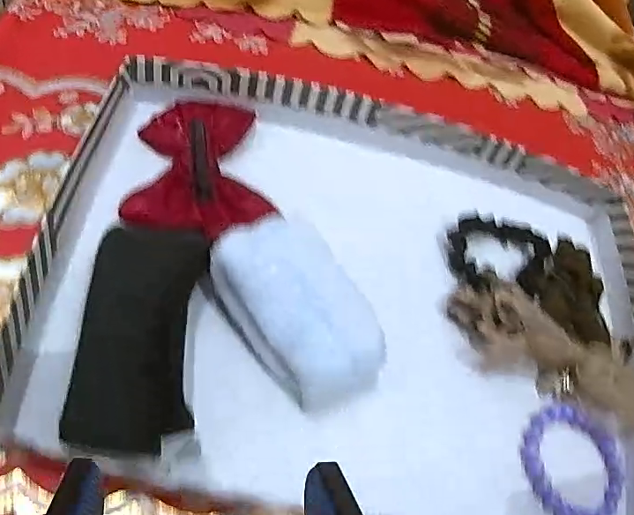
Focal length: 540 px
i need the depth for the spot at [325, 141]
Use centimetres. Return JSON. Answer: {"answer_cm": 33.2}
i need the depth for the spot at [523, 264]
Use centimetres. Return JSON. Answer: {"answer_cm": 30.7}
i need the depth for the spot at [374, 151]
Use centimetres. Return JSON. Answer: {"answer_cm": 33.7}
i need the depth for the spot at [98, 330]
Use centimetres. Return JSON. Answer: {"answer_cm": 19.8}
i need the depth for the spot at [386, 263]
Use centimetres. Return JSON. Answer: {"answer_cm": 29.1}
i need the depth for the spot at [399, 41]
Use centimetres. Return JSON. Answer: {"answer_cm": 42.4}
